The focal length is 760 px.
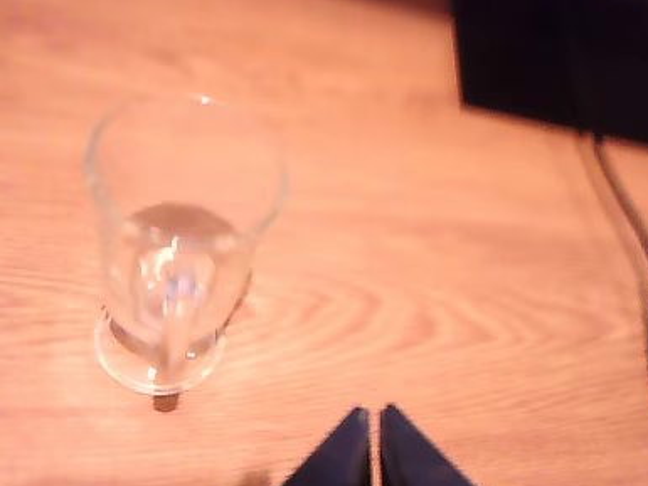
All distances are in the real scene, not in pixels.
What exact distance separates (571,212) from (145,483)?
0.926 feet

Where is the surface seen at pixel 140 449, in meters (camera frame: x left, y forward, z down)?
(0.071, 0.296, 0.081)

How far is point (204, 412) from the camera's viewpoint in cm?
31.2

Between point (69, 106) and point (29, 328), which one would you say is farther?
point (69, 106)

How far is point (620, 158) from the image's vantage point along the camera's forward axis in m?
0.483

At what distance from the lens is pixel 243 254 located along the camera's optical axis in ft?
0.792

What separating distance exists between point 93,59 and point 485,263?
9.25 inches

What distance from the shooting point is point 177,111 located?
0.258 m

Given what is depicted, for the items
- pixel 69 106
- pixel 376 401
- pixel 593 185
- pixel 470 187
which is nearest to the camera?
pixel 376 401

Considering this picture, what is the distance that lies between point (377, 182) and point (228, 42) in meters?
0.126

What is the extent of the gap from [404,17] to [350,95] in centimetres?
9.7

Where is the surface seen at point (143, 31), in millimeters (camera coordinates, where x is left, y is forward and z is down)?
(101, 440, -120)

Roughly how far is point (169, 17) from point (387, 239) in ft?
0.618

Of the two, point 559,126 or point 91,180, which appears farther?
point 559,126

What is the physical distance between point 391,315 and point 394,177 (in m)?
0.091

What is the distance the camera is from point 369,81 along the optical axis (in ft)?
1.525

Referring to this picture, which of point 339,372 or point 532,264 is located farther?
point 532,264

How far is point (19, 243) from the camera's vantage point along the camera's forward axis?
1.107 ft

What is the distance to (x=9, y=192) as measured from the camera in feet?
1.153

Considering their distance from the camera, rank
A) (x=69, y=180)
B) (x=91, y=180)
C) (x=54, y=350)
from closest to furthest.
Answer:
(x=91, y=180) → (x=54, y=350) → (x=69, y=180)

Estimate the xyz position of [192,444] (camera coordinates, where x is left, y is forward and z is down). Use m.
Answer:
(0.052, 0.303, 0.081)

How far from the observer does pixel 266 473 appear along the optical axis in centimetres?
30.3

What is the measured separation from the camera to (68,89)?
398mm
